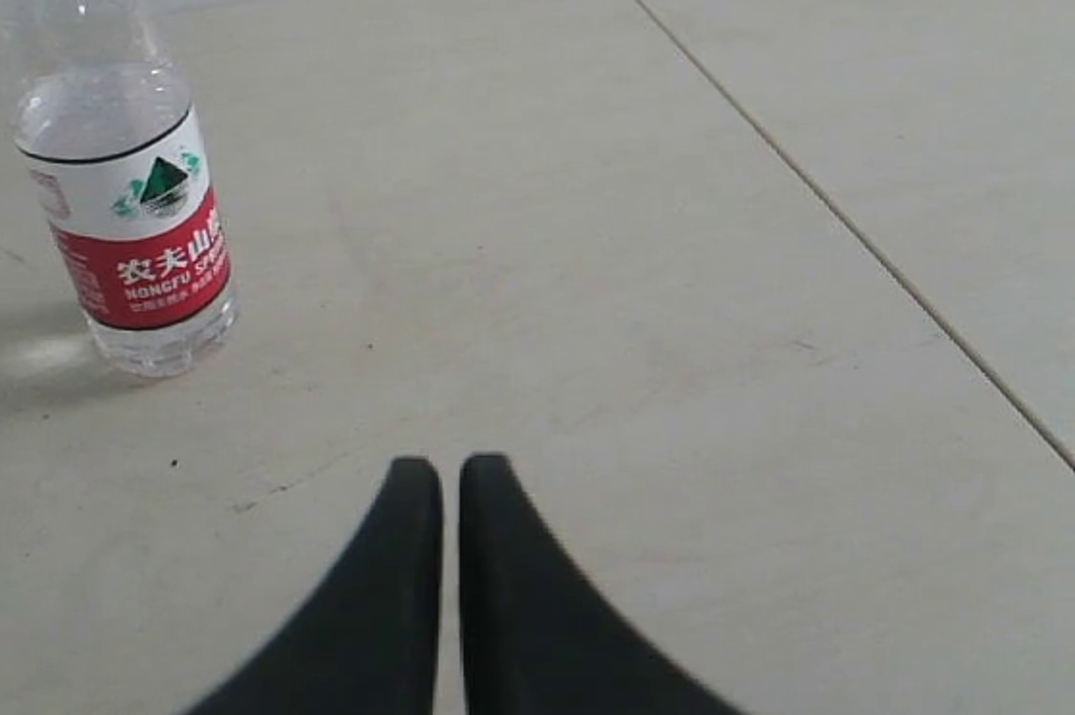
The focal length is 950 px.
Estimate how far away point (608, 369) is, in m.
0.43
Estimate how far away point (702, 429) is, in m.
0.40
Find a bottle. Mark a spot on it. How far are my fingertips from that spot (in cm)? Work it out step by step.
Where the fingertips would meet: at (452, 519), depth ≈ 12.0 cm
Bottle: at (116, 135), depth ≈ 33.2 cm
Forward = object depth - fingertip depth = 33.2 - 12.0 = 21.2 cm
Right of the fingertips ≈ -11.8 cm
Down from the fingertips ≈ -7.8 cm
Total distance = √(forward² + right² + down²) = √(21.2² + (-11.8)² + (-7.8)²) = 25.5 cm
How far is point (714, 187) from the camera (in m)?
0.52
